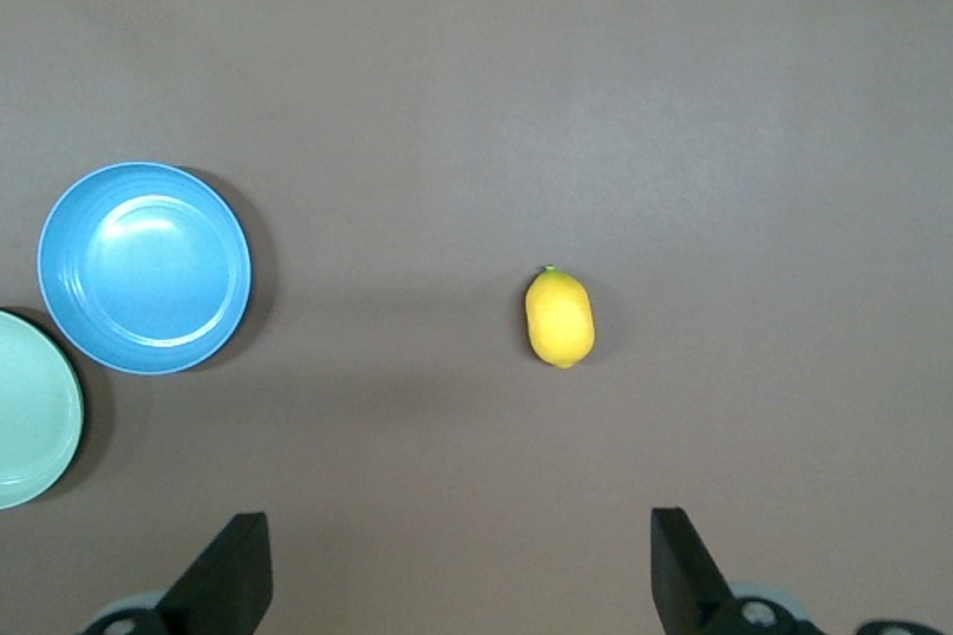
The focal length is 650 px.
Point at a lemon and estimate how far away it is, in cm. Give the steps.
Location: (558, 304)
Opposite edges: (550, 265), (567, 367)
Span in the image = sqrt((567 - 550)^2 + (367 - 265)^2) = 103 px
Physical span ≈ 9.5 cm
Distance = focal length * physical span / span in the image = 650 * 9.5 / 103 = 60.0 cm
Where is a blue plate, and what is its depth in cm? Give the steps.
Location: (144, 262)
Opposite edges: (39, 268), (250, 268)
Span in the image = 250 - 39 = 211 px
Physical span ≈ 19.6 cm
Distance = focal length * physical span / span in the image = 650 * 19.6 / 211 = 60.4 cm
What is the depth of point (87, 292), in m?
0.606
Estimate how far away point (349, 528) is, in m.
0.641
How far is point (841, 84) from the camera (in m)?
0.594
